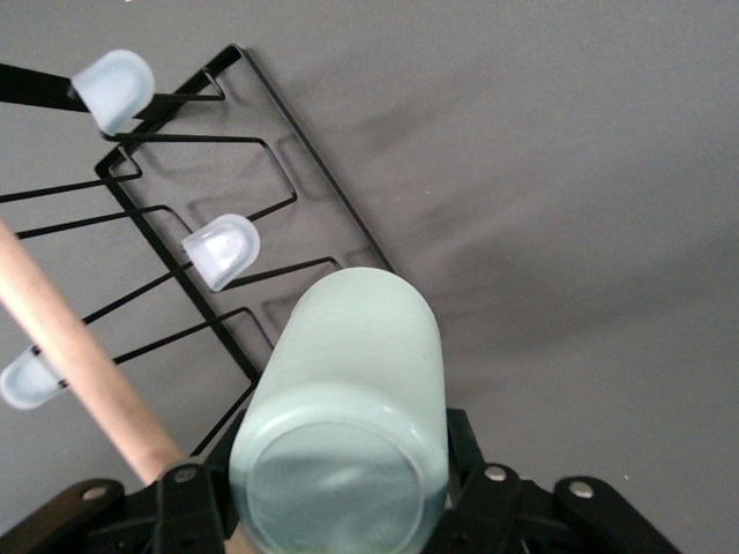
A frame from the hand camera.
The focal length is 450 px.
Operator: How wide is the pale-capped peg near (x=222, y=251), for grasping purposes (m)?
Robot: Somewhere near 0.025 meters.
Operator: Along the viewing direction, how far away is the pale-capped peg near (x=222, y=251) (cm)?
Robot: Close to 14.8 centimeters.
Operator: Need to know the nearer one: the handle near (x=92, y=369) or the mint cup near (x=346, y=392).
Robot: Looks like the mint cup.
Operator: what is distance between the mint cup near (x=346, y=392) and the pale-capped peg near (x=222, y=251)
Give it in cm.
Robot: About 6.8 centimeters, straight-line.
